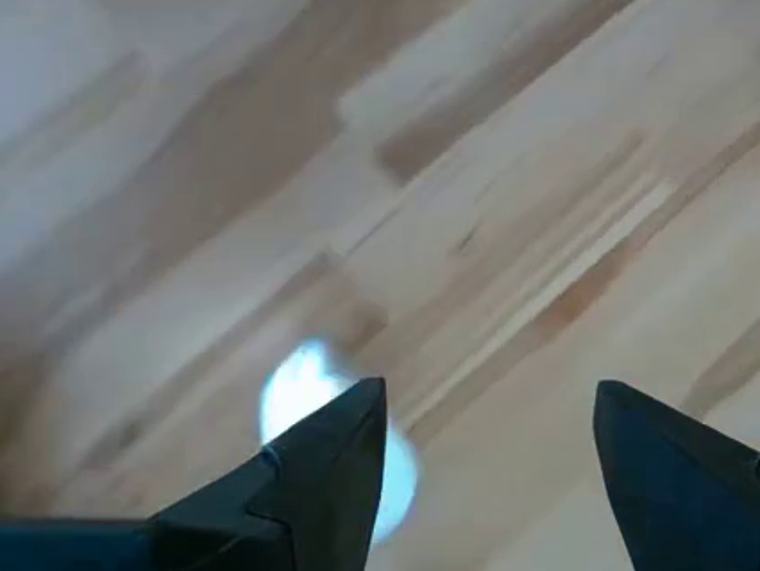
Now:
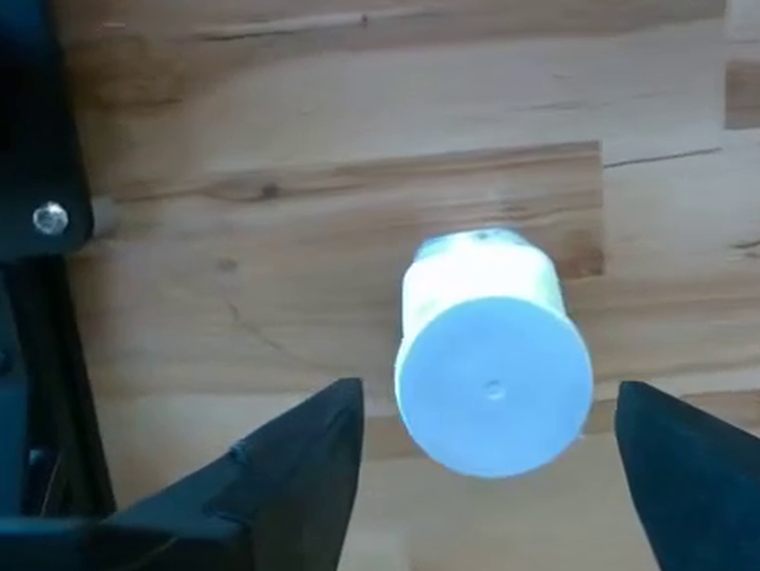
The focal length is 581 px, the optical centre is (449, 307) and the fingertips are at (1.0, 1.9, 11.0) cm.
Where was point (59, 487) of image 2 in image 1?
out of view
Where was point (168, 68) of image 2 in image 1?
out of view
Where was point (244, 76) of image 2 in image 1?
[55, 374]
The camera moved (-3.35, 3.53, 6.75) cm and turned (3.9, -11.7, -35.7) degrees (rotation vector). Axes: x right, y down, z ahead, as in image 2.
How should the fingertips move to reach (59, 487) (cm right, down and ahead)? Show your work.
Match in image 1: out of view, so can't triangulate
Depth by eye ~ 18.7 cm
Right of the camera ~ -12.7 cm
Down from the camera ~ 5.9 cm
From the fingertips = (right, down, depth) - fingertips = (-12.7, 5.9, 18.7) - (1.0, 1.9, 11.0) = (-13.7, 4.0, 7.7) cm
Would closing now pinch that exact spot? no
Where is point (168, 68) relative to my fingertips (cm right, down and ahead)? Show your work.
Match in image 1: out of view, so can't triangulate
Depth by eye ~ 18.6 cm
Right of the camera = (x - centre x) * depth / focal length = (168 - 449) * 18.6 / 581 = -9.0 cm
Down from the camera = (y - centre y) * depth / focal length = (68 - 307) * 18.6 / 581 = -7.7 cm
From the fingertips = (right, down, depth) - fingertips = (-9.0, -7.7, 18.6) - (1.0, 1.9, 11.0) = (-10.0, -9.6, 7.6) cm
Would closing now pinch that exact spot? no
